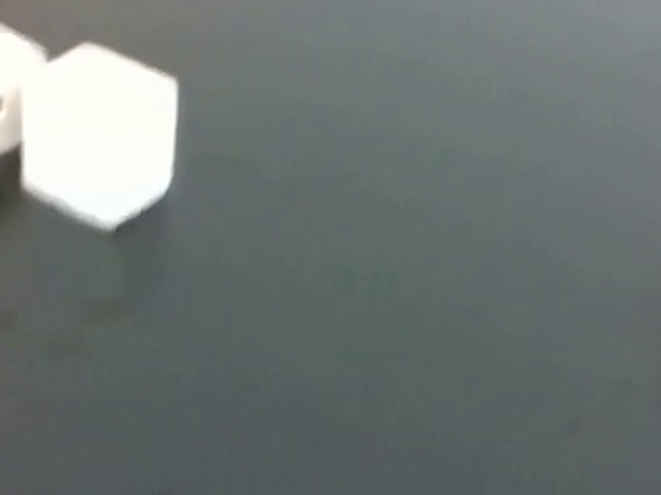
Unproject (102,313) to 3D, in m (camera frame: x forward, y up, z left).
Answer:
(0.331, -0.018, 0.060)

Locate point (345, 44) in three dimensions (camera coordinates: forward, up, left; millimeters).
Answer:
(471, 75, -5)

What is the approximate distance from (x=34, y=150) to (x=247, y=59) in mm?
113

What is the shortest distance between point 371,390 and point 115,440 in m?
0.068

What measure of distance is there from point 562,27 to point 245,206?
18.8 cm

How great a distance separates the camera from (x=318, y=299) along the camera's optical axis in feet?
1.141

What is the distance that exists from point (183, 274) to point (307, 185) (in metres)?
0.062

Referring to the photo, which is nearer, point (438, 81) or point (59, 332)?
point (59, 332)

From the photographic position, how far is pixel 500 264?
373 millimetres

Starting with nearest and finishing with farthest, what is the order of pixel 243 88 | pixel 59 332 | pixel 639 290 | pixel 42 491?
1. pixel 42 491
2. pixel 59 332
3. pixel 639 290
4. pixel 243 88

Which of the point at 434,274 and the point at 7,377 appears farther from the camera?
the point at 434,274

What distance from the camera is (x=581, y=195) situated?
0.409 m

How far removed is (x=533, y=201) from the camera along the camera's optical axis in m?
0.403

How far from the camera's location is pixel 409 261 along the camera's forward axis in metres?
0.368

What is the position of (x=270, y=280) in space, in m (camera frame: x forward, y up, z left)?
(0.352, -0.009, 0.017)

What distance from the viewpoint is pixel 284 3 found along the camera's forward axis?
49.0 centimetres

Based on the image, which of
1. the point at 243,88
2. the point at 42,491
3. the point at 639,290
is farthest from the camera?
the point at 243,88

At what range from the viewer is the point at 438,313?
35.0cm

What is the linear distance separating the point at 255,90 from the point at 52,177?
0.096 meters

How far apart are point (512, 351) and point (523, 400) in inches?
0.77

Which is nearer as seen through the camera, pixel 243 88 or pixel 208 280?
pixel 208 280

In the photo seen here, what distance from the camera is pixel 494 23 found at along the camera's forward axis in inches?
19.71

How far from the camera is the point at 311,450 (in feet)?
0.988
